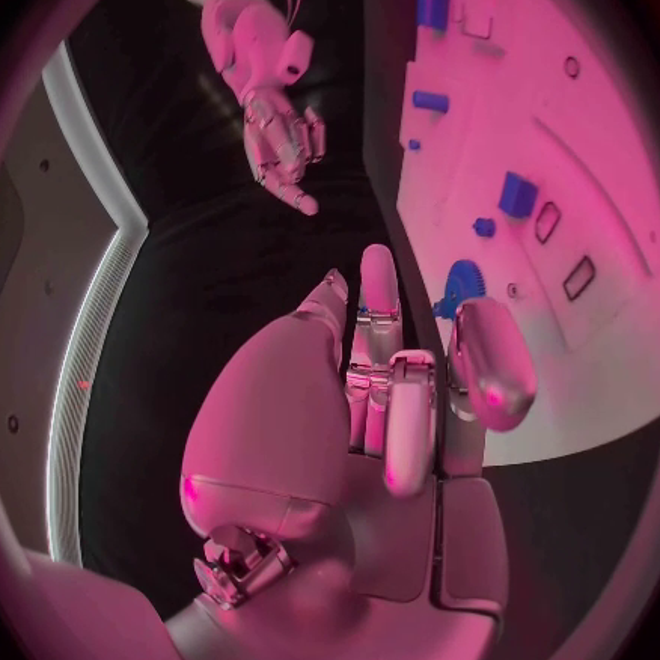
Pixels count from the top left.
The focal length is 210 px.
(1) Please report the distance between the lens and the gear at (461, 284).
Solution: 18.3 centimeters.
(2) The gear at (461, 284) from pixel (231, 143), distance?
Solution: 120.3 centimeters.
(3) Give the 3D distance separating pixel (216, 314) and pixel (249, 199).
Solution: 56.1 centimeters.
